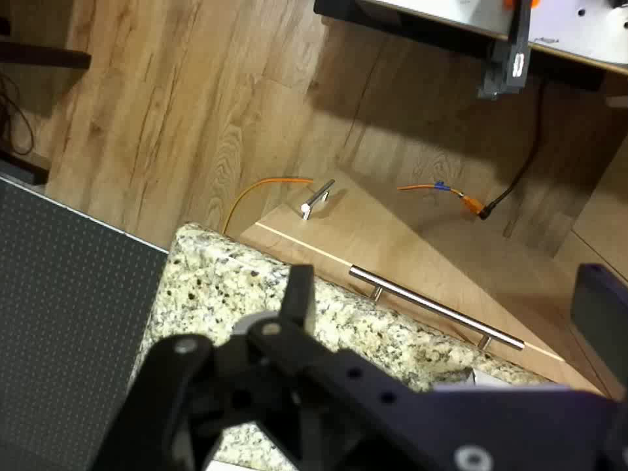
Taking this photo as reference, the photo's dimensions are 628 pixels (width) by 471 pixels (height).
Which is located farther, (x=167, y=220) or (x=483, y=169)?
(x=167, y=220)

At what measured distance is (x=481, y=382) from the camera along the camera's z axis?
403 millimetres

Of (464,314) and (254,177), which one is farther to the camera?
(254,177)

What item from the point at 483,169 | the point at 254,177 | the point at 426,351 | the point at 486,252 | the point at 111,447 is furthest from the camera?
the point at 254,177

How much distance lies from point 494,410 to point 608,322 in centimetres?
6.8

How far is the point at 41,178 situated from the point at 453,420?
158.3cm

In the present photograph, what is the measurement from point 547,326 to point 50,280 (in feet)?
4.70

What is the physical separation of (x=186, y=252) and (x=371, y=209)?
486 millimetres

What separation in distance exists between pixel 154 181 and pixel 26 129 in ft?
1.28

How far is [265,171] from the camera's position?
1289 millimetres

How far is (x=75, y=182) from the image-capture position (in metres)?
1.43

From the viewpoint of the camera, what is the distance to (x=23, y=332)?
1.60 metres

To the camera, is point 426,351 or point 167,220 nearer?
point 426,351

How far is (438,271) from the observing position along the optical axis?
647mm

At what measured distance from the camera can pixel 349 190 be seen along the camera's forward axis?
99.6cm

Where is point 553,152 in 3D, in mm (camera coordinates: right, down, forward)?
(577, -200, 1110)

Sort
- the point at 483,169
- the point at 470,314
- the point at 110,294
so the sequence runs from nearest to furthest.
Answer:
the point at 470,314, the point at 483,169, the point at 110,294

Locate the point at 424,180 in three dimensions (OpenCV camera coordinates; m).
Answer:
(0.281, -0.139, 1.202)

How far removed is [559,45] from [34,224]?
58.21 inches

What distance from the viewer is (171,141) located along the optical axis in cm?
132.6

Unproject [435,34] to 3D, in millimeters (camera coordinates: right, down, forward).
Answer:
(273, -452, 1059)

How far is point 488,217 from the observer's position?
1189 millimetres

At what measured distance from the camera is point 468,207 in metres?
1.19
